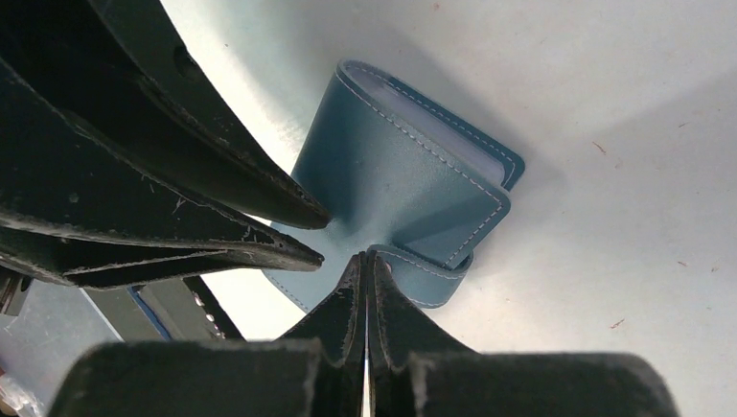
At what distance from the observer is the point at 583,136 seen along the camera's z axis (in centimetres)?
13.4

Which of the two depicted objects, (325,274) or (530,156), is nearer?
(530,156)

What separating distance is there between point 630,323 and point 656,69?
9.2cm

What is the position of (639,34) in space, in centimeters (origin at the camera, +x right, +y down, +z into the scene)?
(7.7, -4.9, 11.6)

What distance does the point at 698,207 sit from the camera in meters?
0.13

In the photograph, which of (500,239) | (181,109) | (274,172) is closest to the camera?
(181,109)

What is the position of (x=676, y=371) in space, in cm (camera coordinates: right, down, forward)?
(11.7, 6.2, 15.3)

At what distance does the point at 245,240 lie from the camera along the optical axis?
0.394 ft

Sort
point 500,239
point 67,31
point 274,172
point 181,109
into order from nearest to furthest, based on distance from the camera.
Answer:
point 67,31 → point 181,109 → point 274,172 → point 500,239

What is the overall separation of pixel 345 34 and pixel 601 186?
0.10m

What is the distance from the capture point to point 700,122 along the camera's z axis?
0.12 metres

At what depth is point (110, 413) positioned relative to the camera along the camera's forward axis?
1.18 inches

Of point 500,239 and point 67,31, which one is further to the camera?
point 500,239

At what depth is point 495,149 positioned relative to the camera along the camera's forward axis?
14.4 centimetres

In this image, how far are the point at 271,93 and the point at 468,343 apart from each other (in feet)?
0.47

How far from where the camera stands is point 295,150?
0.18 m

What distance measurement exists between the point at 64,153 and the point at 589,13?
0.14 metres

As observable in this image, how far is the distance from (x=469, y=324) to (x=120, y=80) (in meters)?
0.16

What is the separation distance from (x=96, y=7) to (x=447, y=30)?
0.10m

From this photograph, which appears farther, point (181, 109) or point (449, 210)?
point (449, 210)

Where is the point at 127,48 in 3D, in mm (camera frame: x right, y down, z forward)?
(-51, -34, 87)

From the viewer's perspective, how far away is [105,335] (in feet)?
1.13

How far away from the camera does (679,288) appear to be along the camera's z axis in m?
0.14
